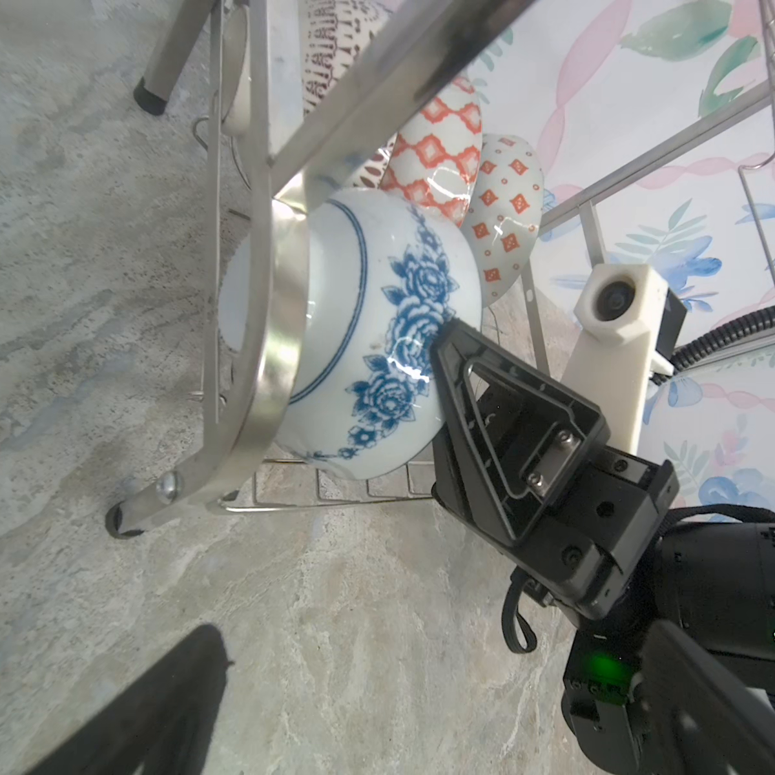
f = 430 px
With the gripper as reference, the rack leg at (172, 52) sits to the left.
Along where the gripper points, the separation between its tips and the rack leg at (172, 52) is 22.5 cm.
